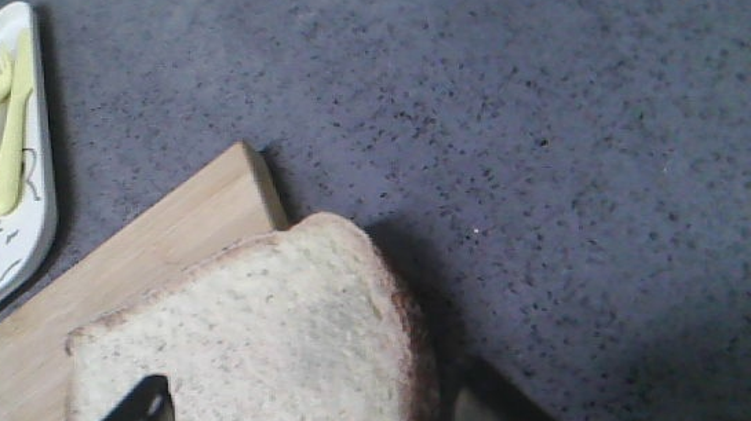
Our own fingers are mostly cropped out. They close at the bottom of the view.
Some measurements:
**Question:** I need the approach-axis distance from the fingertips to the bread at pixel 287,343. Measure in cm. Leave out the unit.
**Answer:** 8.9

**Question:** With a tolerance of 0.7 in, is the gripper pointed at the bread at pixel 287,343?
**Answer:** no

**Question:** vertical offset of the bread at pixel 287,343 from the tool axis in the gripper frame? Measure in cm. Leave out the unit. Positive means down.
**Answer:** 3.6

